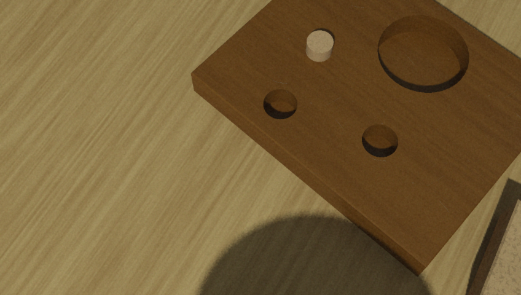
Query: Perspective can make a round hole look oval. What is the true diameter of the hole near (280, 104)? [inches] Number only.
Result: 0.5
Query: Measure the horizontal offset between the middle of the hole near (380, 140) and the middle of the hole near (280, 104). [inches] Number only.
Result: 1.6
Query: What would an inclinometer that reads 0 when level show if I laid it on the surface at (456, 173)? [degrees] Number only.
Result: 0
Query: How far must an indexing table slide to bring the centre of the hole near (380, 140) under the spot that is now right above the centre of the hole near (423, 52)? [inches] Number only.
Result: 1.8
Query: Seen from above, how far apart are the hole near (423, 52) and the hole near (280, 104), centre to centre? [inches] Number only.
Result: 2.5
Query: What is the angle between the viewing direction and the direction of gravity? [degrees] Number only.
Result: 24
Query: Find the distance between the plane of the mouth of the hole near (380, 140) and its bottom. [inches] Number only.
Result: 0.4
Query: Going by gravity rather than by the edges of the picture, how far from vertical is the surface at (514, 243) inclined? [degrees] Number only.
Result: 90
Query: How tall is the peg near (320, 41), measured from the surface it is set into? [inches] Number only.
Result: 0.3
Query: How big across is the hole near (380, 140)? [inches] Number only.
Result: 0.6
